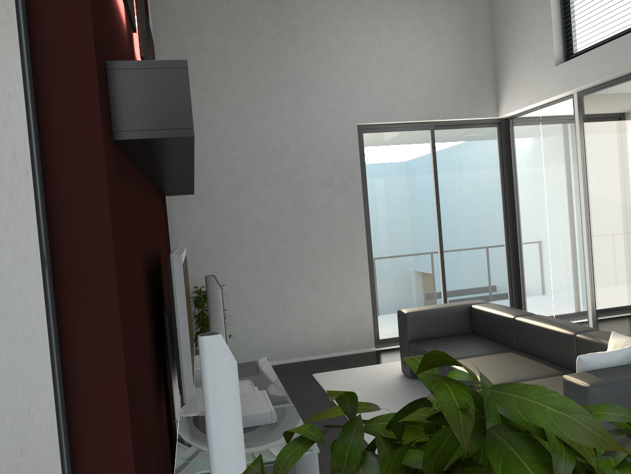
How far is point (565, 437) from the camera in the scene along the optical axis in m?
0.30

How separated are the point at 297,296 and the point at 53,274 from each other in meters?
4.59

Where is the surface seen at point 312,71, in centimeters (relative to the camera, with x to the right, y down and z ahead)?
(-4, -191, 632)

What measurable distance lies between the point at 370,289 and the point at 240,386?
9.43 feet

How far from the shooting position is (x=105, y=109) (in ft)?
6.44

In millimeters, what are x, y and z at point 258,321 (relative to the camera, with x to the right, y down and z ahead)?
(-649, 965, 6224)

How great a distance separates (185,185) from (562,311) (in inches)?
175

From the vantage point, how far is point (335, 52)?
638 centimetres

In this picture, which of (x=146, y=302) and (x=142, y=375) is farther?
(x=146, y=302)

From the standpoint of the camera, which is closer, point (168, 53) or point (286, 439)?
point (286, 439)

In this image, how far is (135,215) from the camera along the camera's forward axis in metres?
2.67

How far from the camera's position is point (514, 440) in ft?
1.14

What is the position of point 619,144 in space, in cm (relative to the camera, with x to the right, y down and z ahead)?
(288, -87, 517)

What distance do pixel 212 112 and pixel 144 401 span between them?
4.31 m

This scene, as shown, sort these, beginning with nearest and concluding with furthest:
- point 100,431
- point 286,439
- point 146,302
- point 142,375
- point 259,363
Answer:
point 286,439 → point 100,431 → point 142,375 → point 146,302 → point 259,363

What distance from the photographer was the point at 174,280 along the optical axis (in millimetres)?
2930

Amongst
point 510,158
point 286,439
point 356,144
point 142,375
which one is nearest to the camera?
point 286,439

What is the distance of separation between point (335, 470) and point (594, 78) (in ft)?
18.7

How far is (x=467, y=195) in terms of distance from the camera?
6.91m

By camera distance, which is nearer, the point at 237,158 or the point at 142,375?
the point at 142,375

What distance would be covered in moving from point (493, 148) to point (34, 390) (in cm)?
682

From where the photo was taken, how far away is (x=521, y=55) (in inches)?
247

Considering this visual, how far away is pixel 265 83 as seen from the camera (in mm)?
6211
